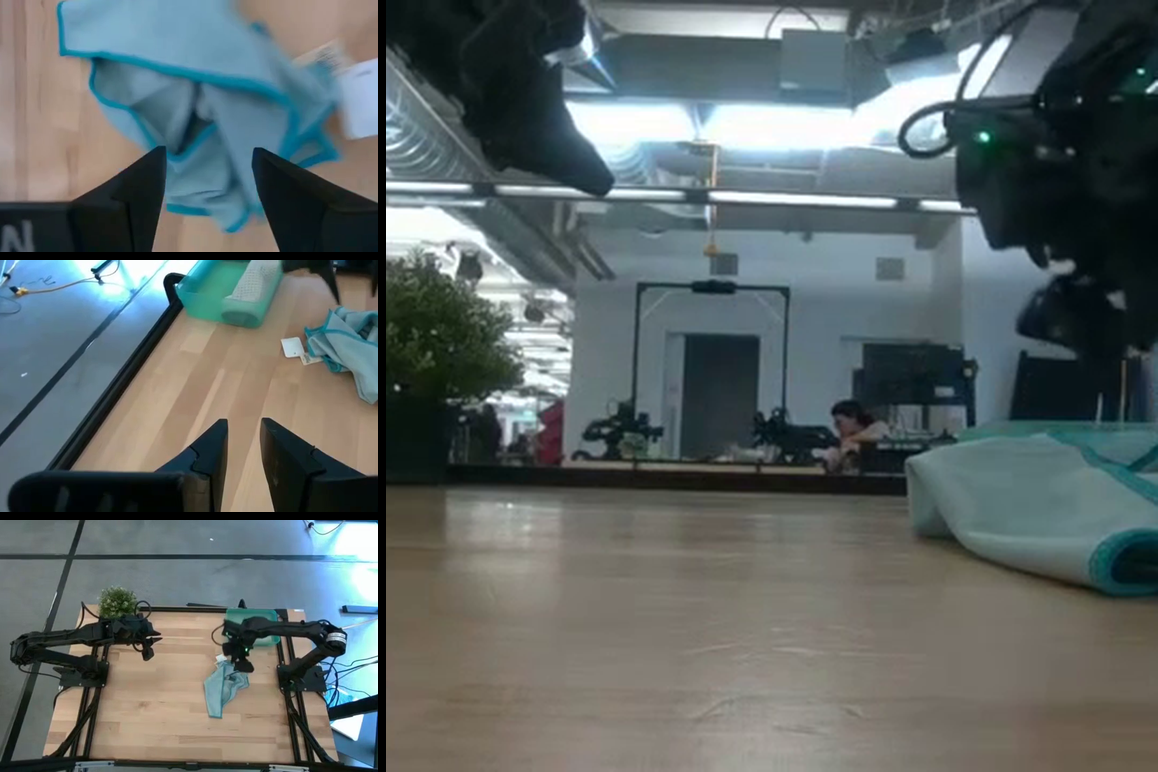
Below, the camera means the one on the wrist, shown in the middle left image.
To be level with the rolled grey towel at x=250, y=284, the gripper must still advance 41.8cm.
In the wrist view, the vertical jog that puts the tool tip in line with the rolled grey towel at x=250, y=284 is 9.8cm up.
